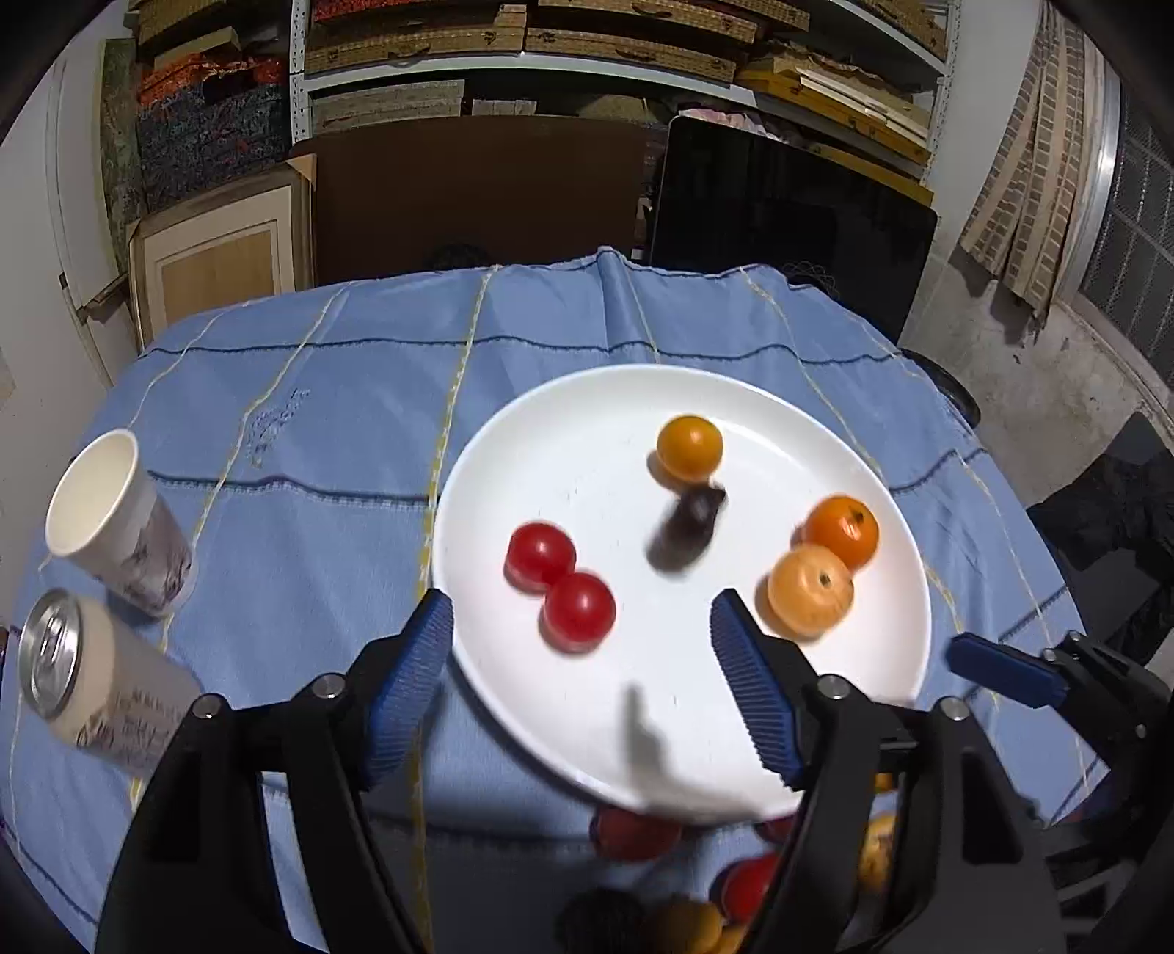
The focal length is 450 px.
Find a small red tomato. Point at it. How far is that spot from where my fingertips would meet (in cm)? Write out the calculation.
Where the fingertips would meet: pixel (579, 601), depth ~ 13.1 cm
Small red tomato: pixel (540, 555), depth ~ 18.7 cm
Forward = object depth - fingertip depth = 18.7 - 13.1 = 5.6 cm
Right of the fingertips ~ -1.6 cm
Down from the fingertips ~ -0.5 cm
Total distance = sqrt(forward**2 + right**2 + down**2) = sqrt(5.6**2 + (-1.6)**2 + (-0.5)**2) = 5.8 cm
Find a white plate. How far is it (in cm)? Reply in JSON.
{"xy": [637, 720], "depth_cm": 16.5}
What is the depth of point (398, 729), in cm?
7.4
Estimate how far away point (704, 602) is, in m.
0.206
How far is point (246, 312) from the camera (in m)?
0.366
